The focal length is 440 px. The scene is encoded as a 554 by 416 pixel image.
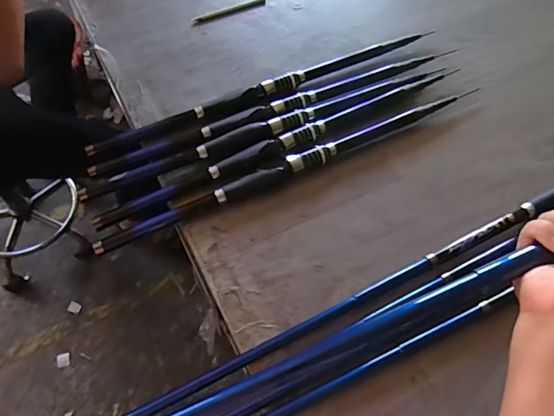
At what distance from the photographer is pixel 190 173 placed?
2.028 ft

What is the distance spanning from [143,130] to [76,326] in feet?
2.82

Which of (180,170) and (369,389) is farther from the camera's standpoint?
(180,170)

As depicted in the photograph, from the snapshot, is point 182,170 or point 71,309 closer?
point 182,170

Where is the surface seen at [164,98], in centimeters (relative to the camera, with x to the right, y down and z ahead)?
(-18.0, -17.5, 69.8)

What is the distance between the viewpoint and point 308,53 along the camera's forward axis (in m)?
0.77

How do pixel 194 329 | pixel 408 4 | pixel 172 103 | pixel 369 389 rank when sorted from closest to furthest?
pixel 369 389, pixel 172 103, pixel 408 4, pixel 194 329

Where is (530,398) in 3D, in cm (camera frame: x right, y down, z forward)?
(15.0, 11.3, 25.8)

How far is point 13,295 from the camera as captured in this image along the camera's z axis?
129.8cm

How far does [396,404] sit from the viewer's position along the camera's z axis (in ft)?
1.62

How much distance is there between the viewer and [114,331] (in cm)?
125.6

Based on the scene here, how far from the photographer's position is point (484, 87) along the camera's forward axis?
2.390 ft

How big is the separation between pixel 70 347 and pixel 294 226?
966 mm

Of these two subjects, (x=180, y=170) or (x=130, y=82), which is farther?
(x=130, y=82)

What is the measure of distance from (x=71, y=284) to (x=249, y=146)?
99.9cm

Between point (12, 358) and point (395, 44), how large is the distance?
125.5 centimetres

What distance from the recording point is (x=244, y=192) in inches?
23.77

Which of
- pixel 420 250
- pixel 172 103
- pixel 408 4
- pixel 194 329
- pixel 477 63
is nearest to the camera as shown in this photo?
pixel 420 250

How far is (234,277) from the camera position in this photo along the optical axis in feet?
1.82

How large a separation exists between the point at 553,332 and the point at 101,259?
134.5 cm

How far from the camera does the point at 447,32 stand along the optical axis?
2.665ft

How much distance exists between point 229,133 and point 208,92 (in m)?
0.11

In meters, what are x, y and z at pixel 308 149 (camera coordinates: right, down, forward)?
(0.046, -0.085, 0.634)
